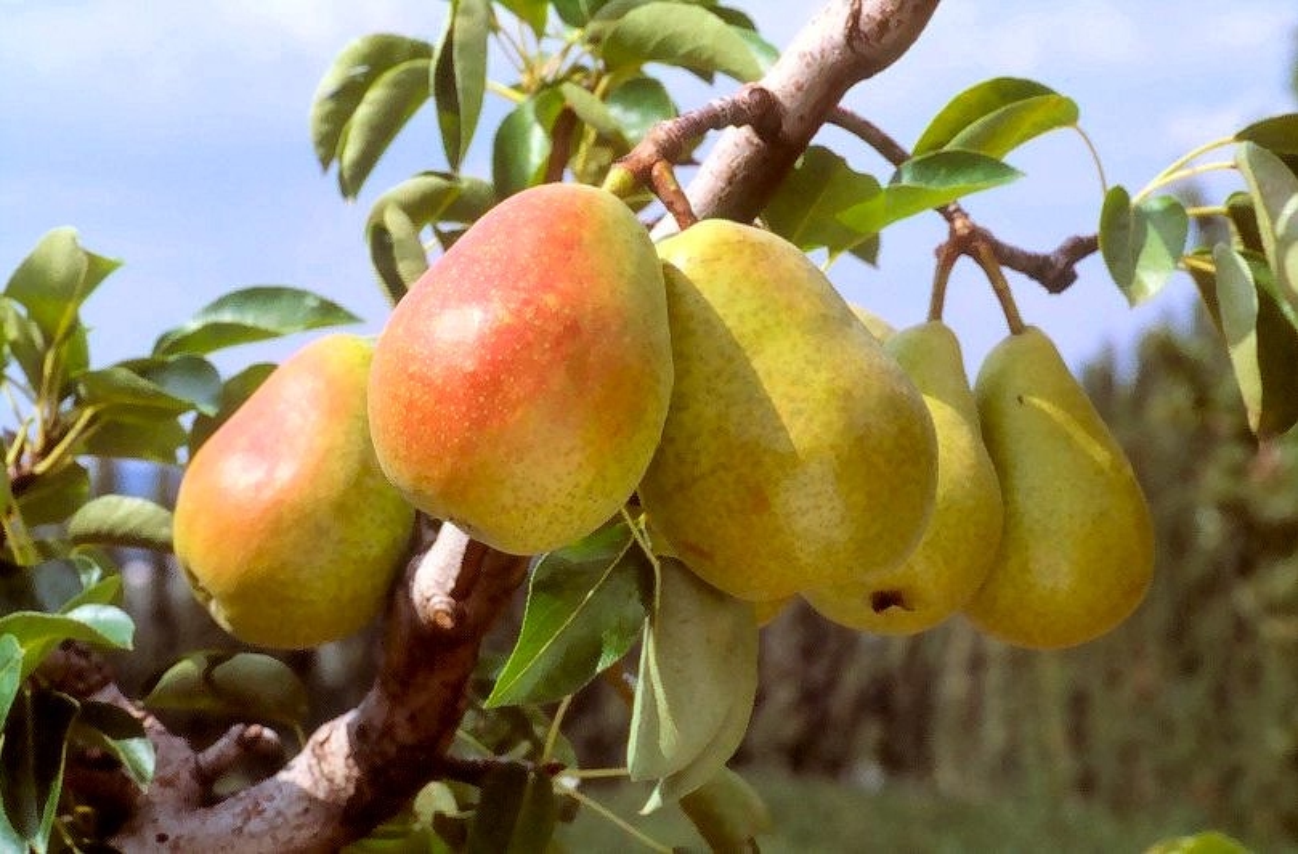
The green leaf located at (692, 681) appears at a camera distance of 588 mm.
The ripe pear located at (782, 422) appears at a camera distance of 564 mm.
The cluster of pears located at (665, 426) appears at a camera distance of 571 mm.
Pixel (884, 528) appears at a camera distance of 575 mm.
Pixel (304, 509) appears at a camera distance of 697 mm.
Pixel (1053, 382) appears at a camera distance of 720 mm.
Relative to the camera, pixel (1003, 378) sits at a depth of 731 mm.
